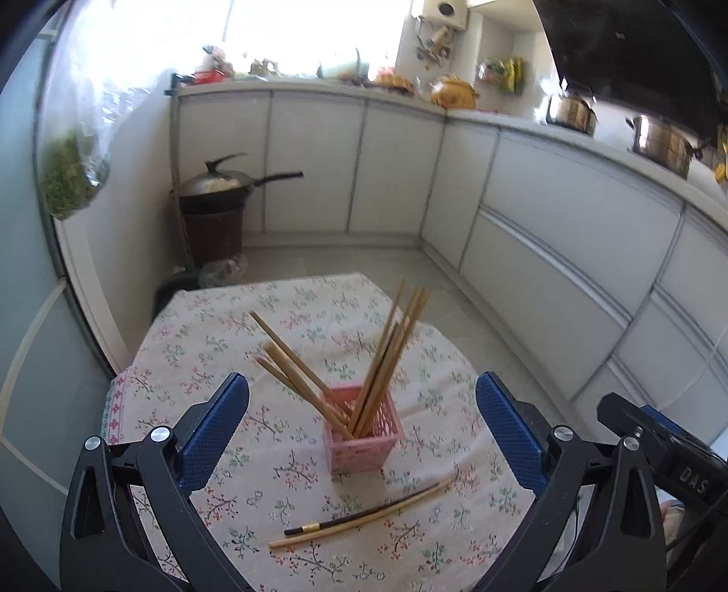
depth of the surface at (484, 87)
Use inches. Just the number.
47.5
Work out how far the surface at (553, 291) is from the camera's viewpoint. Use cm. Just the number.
71.1
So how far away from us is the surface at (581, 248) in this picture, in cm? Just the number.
59.7
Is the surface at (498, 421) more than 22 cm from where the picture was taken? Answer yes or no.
No
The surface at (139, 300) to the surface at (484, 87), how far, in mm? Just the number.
1966
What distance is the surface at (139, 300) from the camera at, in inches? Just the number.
26.1
